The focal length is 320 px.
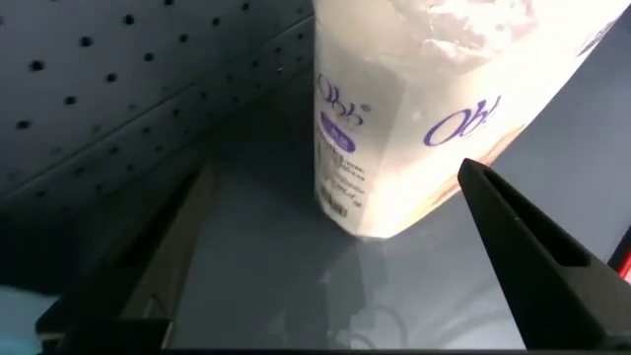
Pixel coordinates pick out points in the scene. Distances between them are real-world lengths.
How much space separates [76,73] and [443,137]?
0.650 feet

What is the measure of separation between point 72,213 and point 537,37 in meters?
0.294

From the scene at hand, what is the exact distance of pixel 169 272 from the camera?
0.293ft

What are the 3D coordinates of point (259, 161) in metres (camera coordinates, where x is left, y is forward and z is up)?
(0.044, 0.265, 0.020)

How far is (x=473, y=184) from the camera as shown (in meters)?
0.115

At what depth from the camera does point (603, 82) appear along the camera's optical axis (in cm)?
29.9

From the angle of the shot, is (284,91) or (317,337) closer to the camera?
(317,337)

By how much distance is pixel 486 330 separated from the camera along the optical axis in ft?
0.650

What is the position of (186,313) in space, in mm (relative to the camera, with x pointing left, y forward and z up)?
(82, 209, -82)

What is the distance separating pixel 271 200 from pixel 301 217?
2.7 centimetres

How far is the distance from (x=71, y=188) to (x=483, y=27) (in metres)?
0.260

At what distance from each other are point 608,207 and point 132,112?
1.131 feet

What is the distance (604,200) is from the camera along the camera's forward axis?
238 millimetres

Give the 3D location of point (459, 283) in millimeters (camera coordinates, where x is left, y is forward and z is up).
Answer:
(-96, 213, -64)

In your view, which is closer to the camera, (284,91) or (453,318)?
(453,318)

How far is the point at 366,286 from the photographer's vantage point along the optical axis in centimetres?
21.4

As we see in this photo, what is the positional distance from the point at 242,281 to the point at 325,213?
0.075m

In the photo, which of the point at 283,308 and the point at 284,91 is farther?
the point at 284,91

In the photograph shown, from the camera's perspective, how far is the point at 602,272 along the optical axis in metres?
0.077

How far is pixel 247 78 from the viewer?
0.899ft

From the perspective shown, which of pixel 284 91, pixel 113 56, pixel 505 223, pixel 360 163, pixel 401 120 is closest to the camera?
pixel 505 223

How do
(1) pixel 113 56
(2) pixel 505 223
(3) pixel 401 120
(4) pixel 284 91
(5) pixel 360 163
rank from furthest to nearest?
1. (4) pixel 284 91
2. (1) pixel 113 56
3. (5) pixel 360 163
4. (3) pixel 401 120
5. (2) pixel 505 223

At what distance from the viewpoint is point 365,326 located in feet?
0.661
